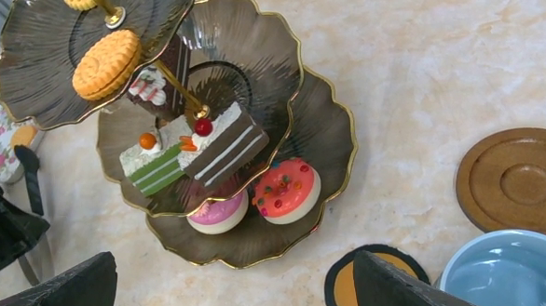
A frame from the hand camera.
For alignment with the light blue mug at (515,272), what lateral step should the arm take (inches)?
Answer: 8.7 in to the right or so.
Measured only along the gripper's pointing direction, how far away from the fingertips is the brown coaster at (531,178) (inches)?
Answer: 6.3 in ahead.
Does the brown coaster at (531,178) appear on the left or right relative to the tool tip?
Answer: Should be right.
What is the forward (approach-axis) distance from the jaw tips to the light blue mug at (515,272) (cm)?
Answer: The light blue mug at (515,272) is 8.3 cm ahead.
